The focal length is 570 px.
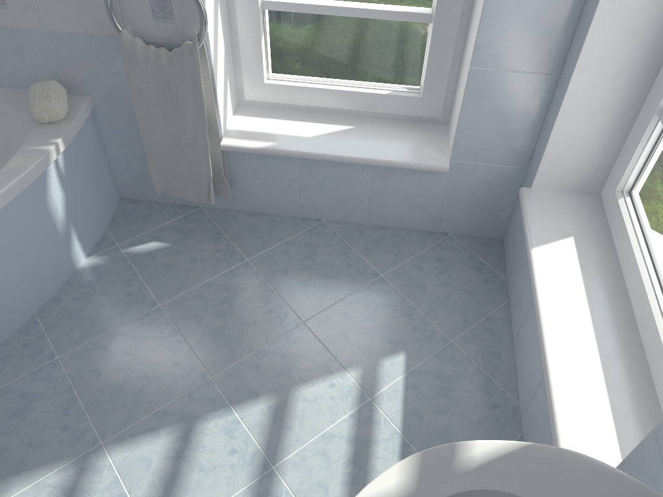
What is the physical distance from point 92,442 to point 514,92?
153 cm

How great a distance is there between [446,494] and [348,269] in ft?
4.45

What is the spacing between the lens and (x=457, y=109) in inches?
71.1

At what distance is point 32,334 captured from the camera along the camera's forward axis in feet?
5.84

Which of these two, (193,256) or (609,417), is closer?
(609,417)

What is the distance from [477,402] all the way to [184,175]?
1.21 meters

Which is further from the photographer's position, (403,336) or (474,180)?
(474,180)

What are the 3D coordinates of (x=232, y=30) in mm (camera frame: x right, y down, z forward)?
(-322, -711, 1875)

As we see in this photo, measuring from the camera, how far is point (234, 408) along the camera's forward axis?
163 cm

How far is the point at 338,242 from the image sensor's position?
208 centimetres

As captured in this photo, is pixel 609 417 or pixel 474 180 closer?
pixel 609 417

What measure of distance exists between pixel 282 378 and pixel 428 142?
3.00 feet

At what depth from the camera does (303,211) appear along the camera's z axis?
7.01ft

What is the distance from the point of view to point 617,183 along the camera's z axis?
5.30 feet

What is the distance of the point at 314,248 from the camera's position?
2054 millimetres

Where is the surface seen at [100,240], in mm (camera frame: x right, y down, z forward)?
(-830, -29, 2058)

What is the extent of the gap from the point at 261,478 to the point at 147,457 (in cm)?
31

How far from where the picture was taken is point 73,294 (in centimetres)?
189

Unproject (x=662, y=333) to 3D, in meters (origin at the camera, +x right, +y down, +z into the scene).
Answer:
(0.74, 0.19, 1.29)

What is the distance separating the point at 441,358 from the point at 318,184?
0.73 meters

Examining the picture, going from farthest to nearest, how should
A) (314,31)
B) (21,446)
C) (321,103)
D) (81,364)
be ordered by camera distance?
(321,103) → (314,31) → (81,364) → (21,446)

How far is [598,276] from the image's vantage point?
1548 millimetres

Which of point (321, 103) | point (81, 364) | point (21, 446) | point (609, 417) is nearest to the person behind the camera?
point (609, 417)
